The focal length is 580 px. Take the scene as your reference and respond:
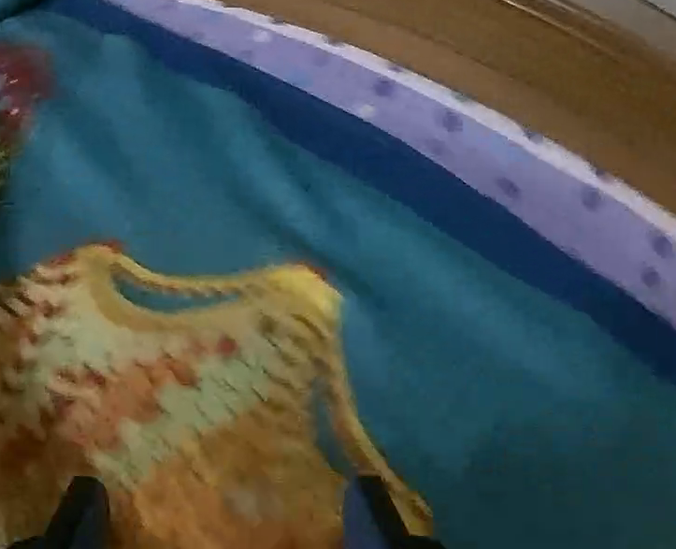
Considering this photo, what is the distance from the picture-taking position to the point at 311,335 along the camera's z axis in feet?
0.655

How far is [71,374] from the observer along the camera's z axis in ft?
0.588

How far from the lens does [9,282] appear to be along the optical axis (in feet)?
0.656

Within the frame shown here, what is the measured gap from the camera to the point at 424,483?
170 millimetres

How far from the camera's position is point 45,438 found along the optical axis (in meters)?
0.164

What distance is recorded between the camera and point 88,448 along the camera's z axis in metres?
0.164

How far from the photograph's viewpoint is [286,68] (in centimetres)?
30.6

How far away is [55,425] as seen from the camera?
16.7 centimetres

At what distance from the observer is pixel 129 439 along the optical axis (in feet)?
0.550
